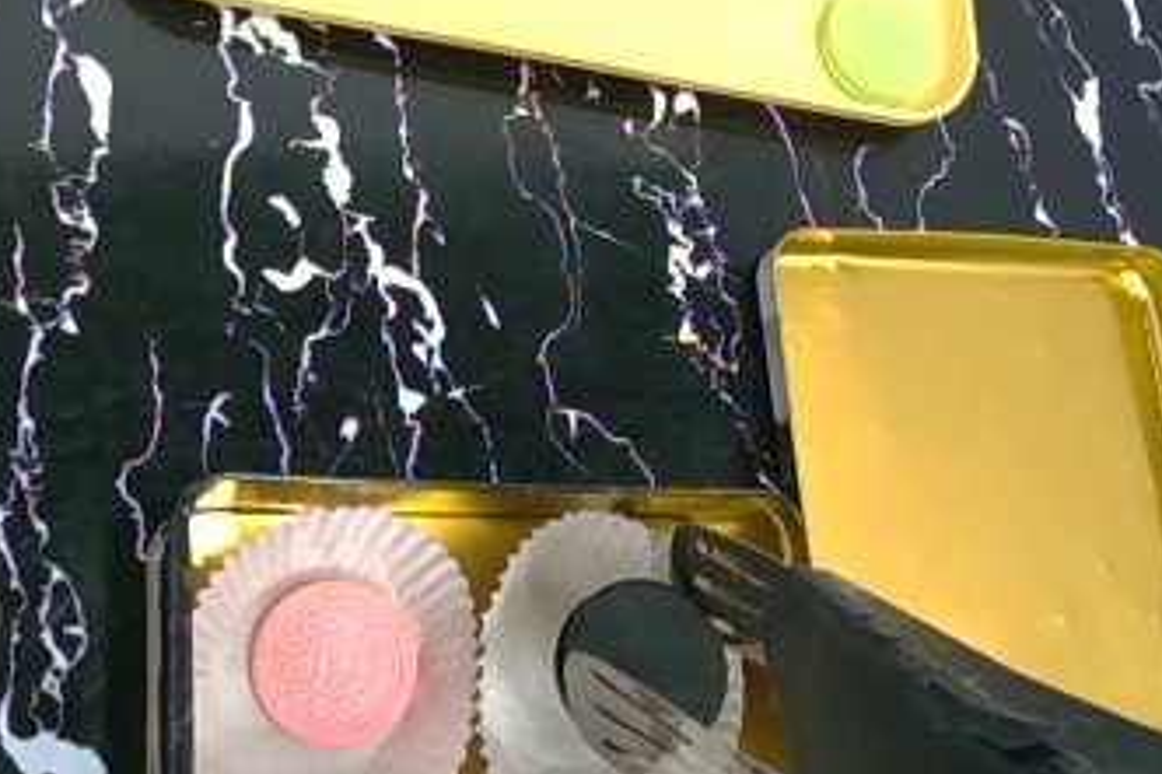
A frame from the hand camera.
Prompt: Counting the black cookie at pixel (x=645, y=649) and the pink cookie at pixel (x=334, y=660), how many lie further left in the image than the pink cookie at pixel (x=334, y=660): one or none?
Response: none

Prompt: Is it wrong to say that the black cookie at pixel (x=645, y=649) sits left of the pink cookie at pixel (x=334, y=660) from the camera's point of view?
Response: yes

